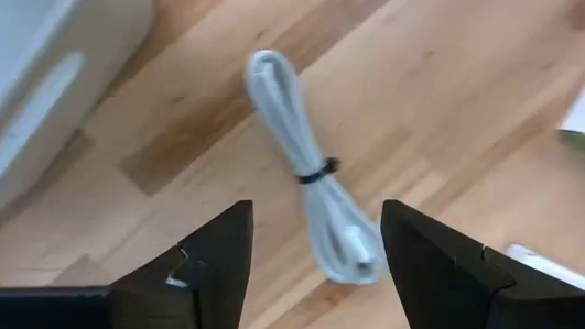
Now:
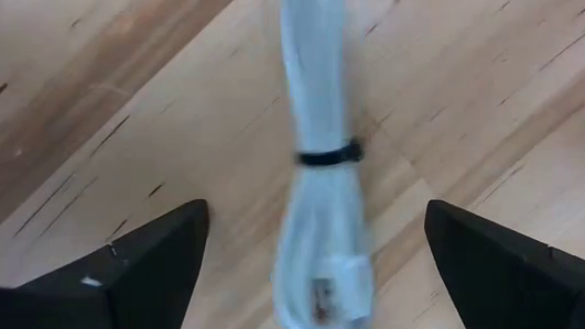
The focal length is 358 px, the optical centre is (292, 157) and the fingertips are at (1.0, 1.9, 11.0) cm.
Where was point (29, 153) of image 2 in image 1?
[190, 140]
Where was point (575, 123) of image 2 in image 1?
[536, 141]
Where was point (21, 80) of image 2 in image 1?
[191, 95]
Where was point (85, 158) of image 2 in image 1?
[227, 143]
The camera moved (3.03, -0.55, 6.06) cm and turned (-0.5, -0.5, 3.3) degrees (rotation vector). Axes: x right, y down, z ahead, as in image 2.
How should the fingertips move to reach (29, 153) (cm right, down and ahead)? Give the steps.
Match in image 1: (190, 140)
Lens distortion: small
Without the rotation = (190, 140) rotated by (0.5, 0.5, -3.3) degrees = (192, 143)
Parallax in x = 192 - 29 = 163 px
Pixels from centre = 192 - 292 = -100 px
Depth = (focal length * move right - pixels from centre * move ahead) / parallax = (358 * 3.03 - (-100) * 6.06) / 163 = (1084.74 - (-606)) / 163 = 1690.74 / 163 = 10.4 cm
Right of the camera = (x - centre x) * depth / focal length = (29 - 292) * 10.4 / 358 = -7.6 cm
Down from the camera = (y - centre y) * depth / focal length = (153 - 157) * 10.4 / 358 = -0.1 cm
From the fingertips = (right, down, depth) - fingertips = (-7.6, -0.1, 10.4) - (1.0, 1.9, 11.0) = (-8.6, -2.0, -0.6) cm
Between the fingers? no
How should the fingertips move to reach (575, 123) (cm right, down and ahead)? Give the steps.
Match in image 1: (536, 141)
Lens distortion: small
Without the rotation = (536, 141) rotated by (0.5, 0.5, -3.3) degrees = (539, 124)
Parallax in x = 539 - 575 = -36 px
Pixels from centre = 539 - 292 = 247 px
Depth = (focal length * move right - pixels from centre * move ahead) / parallax = (358 * 3.03 - 247 * 6.06) / (-36) = (1084.74 - 1496.82) / (-36) = -412.08 / (-36) = 11.4 cm
Right of the camera = (x - centre x) * depth / focal length = (575 - 292) * 11.4 / 358 = 9.0 cm
Down from the camera = (y - centre y) * depth / focal length = (123 - 157) * 11.4 / 358 = -1.1 cm
From the fingertips = (right, down, depth) - fingertips = (9.0, -1.1, 11.4) - (1.0, 1.9, 11.0) = (8.0, -3.0, 0.4) cm
Between the fingers? no
